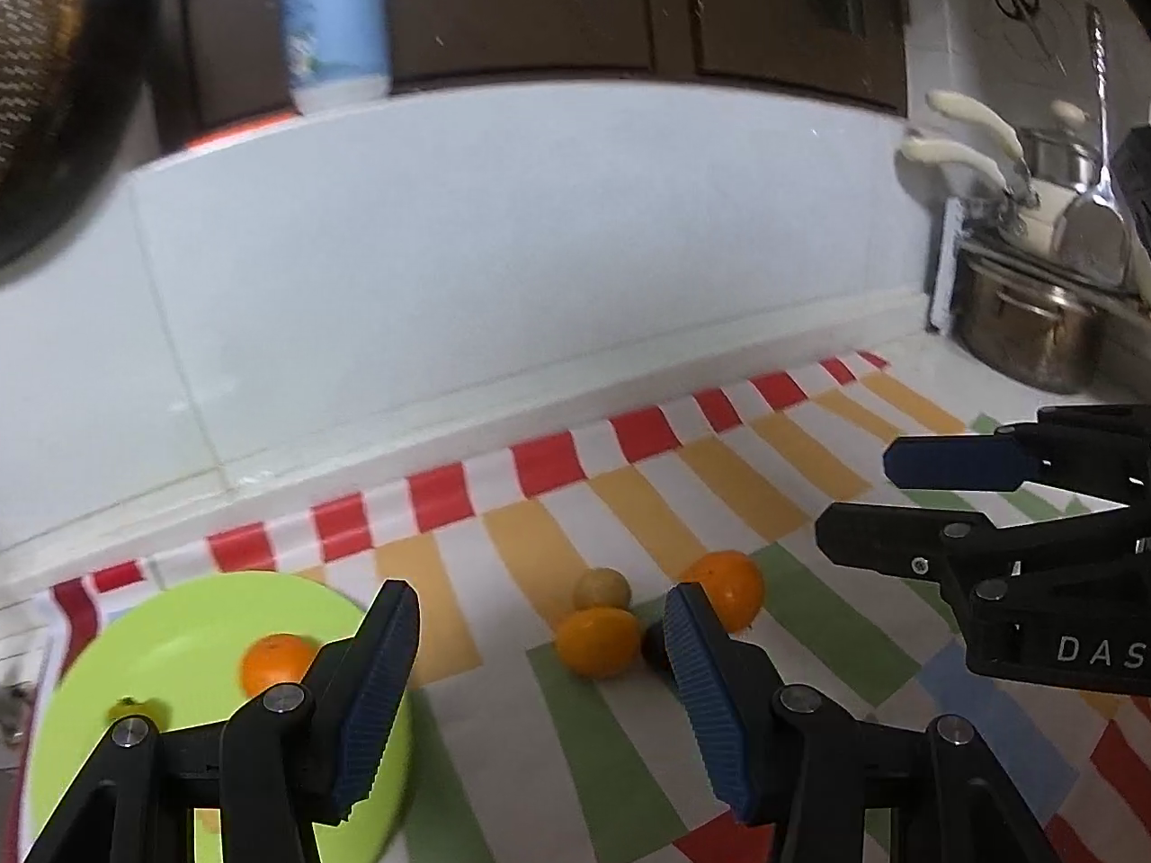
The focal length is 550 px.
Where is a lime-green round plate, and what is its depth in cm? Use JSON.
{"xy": [175, 651], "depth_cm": 24.1}
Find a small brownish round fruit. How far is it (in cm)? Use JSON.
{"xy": [600, 586], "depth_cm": 24.9}
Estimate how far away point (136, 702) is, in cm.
19.6
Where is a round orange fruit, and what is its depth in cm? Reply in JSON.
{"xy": [729, 578], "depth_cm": 23.3}
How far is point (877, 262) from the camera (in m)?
0.46
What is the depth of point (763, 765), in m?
0.07
